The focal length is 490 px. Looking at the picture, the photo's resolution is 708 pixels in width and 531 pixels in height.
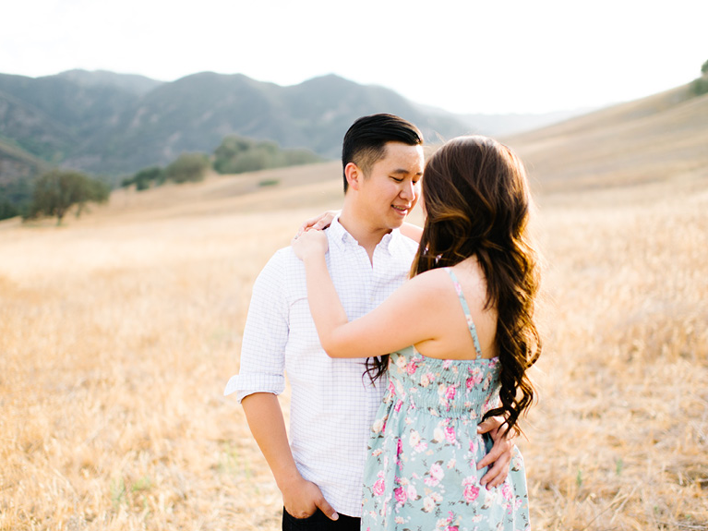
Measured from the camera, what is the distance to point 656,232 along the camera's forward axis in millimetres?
10146

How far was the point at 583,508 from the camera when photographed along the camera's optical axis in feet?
10.5

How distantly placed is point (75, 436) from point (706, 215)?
39.8 feet

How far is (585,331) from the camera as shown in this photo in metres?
5.88

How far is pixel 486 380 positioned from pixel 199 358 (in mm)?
4689

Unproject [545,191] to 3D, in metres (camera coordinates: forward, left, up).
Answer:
(28.38, -10.97, 4.24)

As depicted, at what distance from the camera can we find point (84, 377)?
212 inches

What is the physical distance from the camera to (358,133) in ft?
7.26

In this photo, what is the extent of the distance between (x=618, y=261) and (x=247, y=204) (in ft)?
124

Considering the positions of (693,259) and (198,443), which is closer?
(198,443)

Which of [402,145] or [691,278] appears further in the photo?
[691,278]

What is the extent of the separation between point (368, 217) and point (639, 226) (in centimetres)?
1095

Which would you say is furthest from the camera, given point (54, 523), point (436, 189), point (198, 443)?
point (198, 443)

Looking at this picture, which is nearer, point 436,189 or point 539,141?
point 436,189

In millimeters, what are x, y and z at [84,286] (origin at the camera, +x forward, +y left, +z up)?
(9988, 5447, -427)

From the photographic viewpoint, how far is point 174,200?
2238 inches

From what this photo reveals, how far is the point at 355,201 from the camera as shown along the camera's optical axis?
2.28 m

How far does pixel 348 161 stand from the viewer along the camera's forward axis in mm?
2324

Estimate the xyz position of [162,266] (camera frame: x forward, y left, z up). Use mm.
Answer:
(12254, 4737, -21)

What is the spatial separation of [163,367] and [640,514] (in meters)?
4.77

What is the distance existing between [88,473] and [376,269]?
9.19ft

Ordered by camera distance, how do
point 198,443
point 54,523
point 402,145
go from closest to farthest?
point 402,145 → point 54,523 → point 198,443

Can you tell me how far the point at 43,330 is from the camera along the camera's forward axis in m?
6.49
